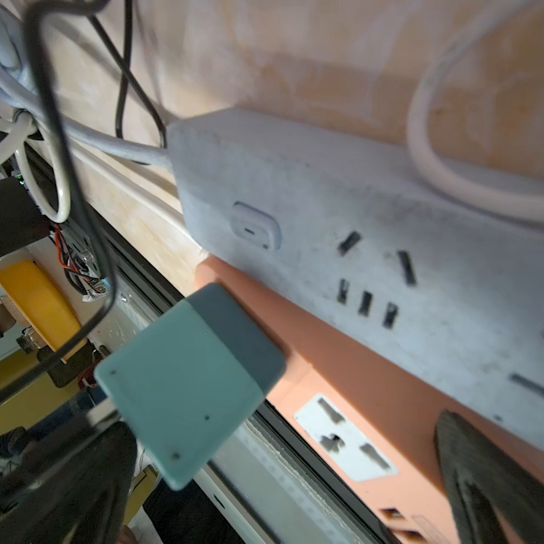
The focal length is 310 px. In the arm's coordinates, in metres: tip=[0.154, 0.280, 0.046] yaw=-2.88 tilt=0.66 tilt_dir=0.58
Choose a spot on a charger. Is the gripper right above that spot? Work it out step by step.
Charger: pixel (190, 381)
Where the gripper would land: (311, 404)
Offset right in the picture ≈ -0.029 m
Offset up in the picture ≈ 0.015 m
Picture right, in the arm's axes = (cos(yaw), sin(yaw)) = (cos(-2.88), sin(-2.88)) = (-0.966, -0.259)
Picture up, in the arm's axes = (-sin(yaw), cos(yaw)) = (0.259, -0.966)
Move = offset right × picture right + offset up × picture up = -0.029 × (-0.966, -0.259) + 0.015 × (0.259, -0.966) = (0.032, -0.007) m
New position = tip + move = (0.154, 0.280) + (0.032, -0.007) = (0.186, 0.273) m
Distance to move = √(0.032² + (-0.007)²) = 0.033 m
Lined up (within 0.02 m)? 0.033 ≥ 0.02, so no
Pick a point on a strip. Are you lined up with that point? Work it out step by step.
Strip: pixel (355, 376)
Where the gripper would land: (311, 404)
Offset right in the picture ≈ 0.010 m
Offset up in the picture ≈ 0.016 m
Picture right, in the arm's axes = (cos(yaw), sin(yaw)) = (cos(-2.88), sin(-2.88)) = (-0.966, -0.259)
Picture up, in the arm's axes = (-sin(yaw), cos(yaw)) = (0.259, -0.966)
Move = offset right × picture right + offset up × picture up = 0.010 × (-0.966, -0.259) + 0.016 × (0.259, -0.966) = (-0.006, -0.018) m
New position = tip + move = (0.154, 0.280) + (-0.006, -0.018) = (0.148, 0.262) m
Distance to move = √((-0.006)² + (-0.018)²) = 0.019 m
Lined up (within 0.02 m)? 0.019 < 0.02, so yes
